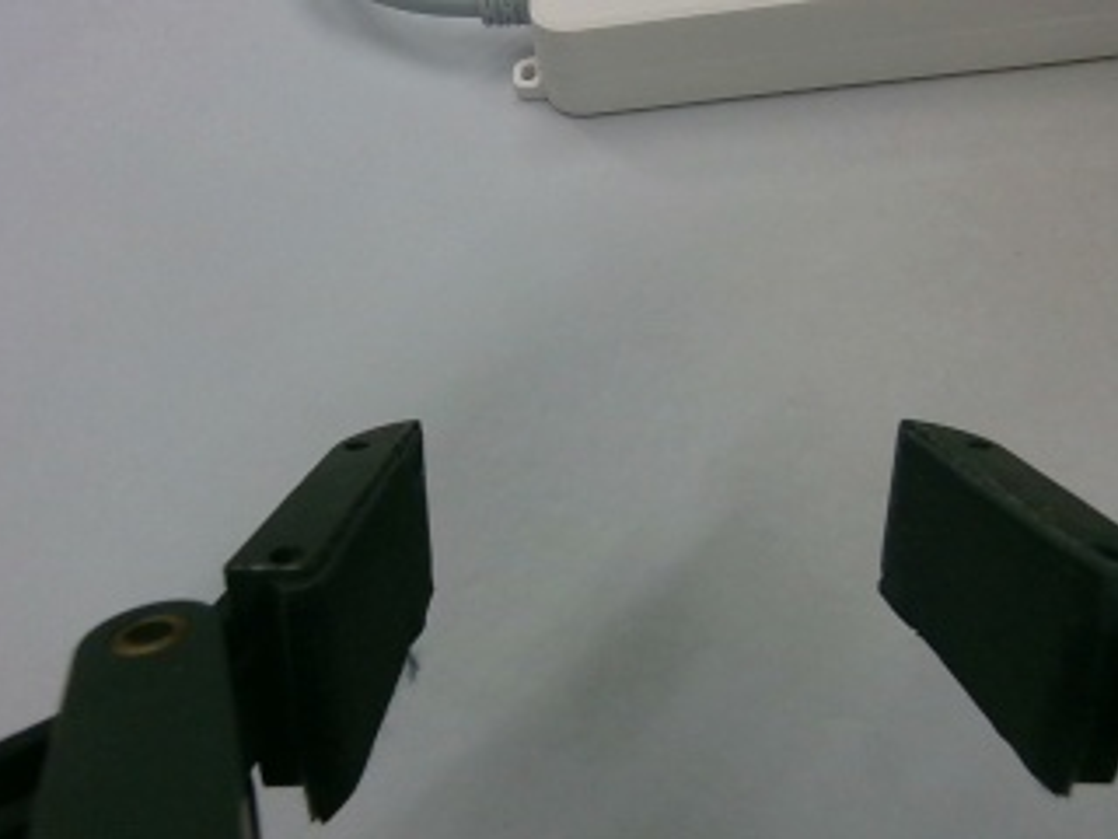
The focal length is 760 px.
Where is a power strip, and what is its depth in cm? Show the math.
Position in the image: (630, 54)
Opposite edges: (532, 57), (1098, 57)
Apparent span = 1098 − 532 = 566 px
Real span ≈ 15.2 cm
Distance = focal length × real span ÷ apparent span = 760 × 15.2 ÷ 566 = 20.4 cm
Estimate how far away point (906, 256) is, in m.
0.184
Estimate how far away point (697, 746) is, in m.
0.138
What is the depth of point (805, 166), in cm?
20.1
